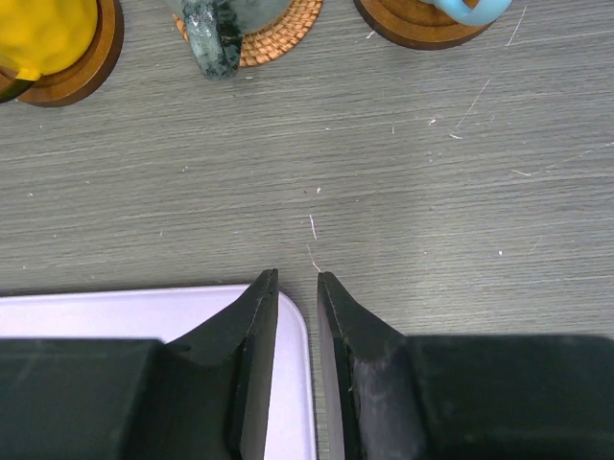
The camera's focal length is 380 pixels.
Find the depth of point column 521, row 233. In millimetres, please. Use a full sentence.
In camera coordinates, point column 521, row 233 has a depth of 240 millimetres.
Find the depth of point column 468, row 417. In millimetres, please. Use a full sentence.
In camera coordinates, point column 468, row 417 has a depth of 30 millimetres.
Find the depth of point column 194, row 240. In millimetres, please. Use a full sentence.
In camera coordinates, point column 194, row 240 has a depth of 259 millimetres.
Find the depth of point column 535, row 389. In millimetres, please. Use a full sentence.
In camera coordinates, point column 535, row 389 has a depth of 31 millimetres.
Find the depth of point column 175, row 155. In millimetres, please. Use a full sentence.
In camera coordinates, point column 175, row 155 has a depth of 261 millimetres.
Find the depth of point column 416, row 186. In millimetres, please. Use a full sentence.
In camera coordinates, point column 416, row 186 has a depth of 247 millimetres.
